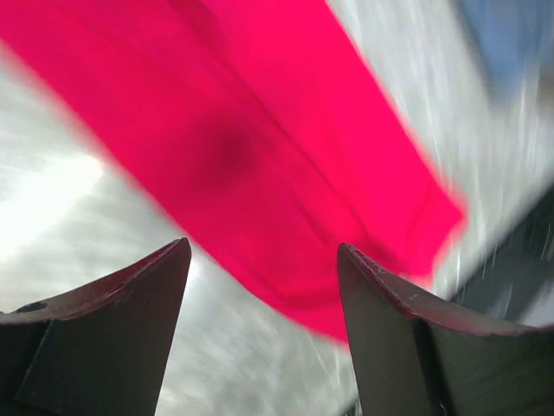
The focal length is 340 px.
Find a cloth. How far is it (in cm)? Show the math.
Location: (243, 108)
Edge pixels: (155, 199), (338, 23)
Apparent size = sqrt((338 - 155)**2 + (199 - 23)**2) = 254 px
Real size ~ 21.6 cm
Depth = focal length * real size / apparent size = 340 * 21.6 / 254 = 28.9 cm
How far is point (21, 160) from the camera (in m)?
0.23
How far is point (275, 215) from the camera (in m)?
0.29
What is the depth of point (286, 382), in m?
0.33
